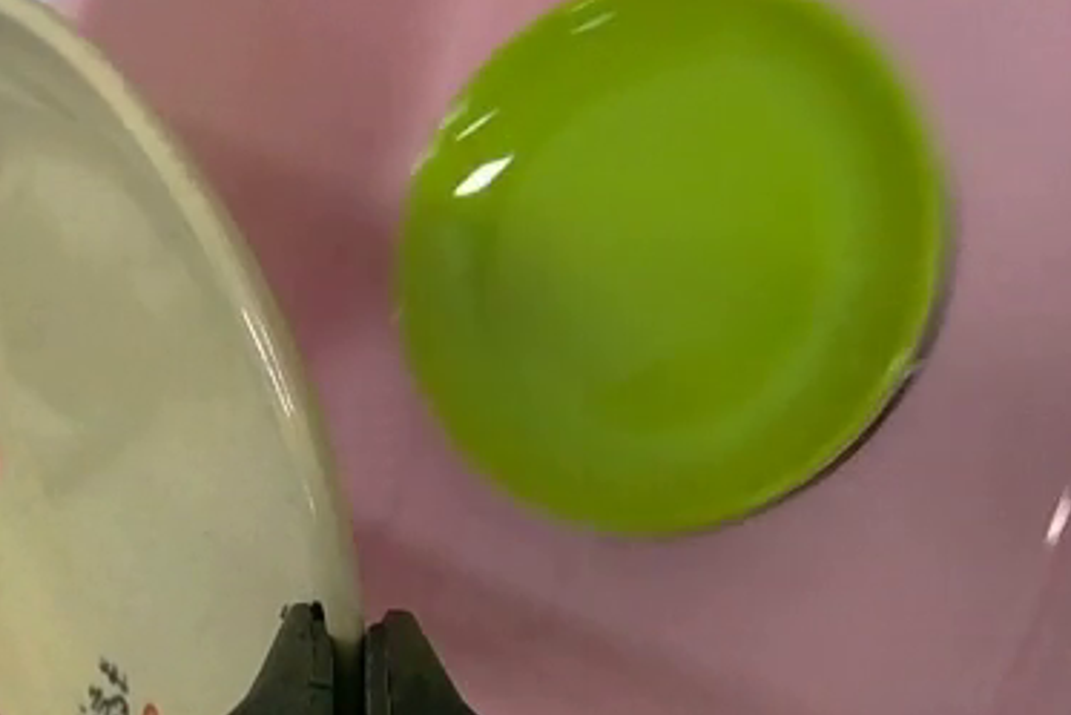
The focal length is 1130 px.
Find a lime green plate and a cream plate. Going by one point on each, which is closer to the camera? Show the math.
Lime green plate: at (676, 251), depth: about 32.1 cm
Cream plate: at (96, 406), depth: about 20.4 cm
Comparison: 20.4 < 32.1
Answer: cream plate
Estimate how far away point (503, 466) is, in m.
0.345
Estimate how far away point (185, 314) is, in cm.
17.5
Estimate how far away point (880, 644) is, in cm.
30.5
